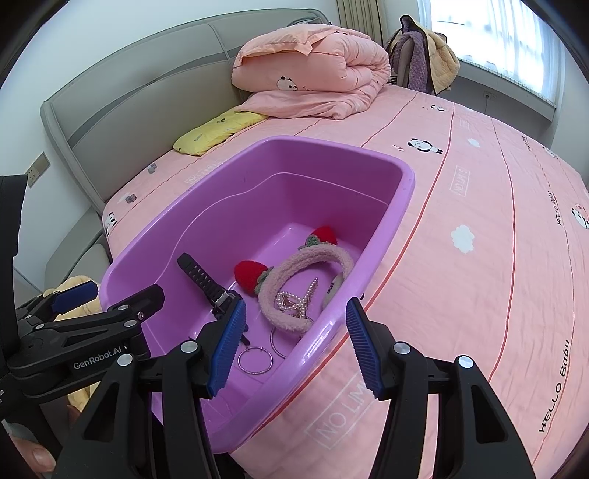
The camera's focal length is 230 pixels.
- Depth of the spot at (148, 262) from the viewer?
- 0.26 metres.
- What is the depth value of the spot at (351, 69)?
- 0.74 metres.
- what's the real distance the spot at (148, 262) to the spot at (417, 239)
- 0.45 metres.
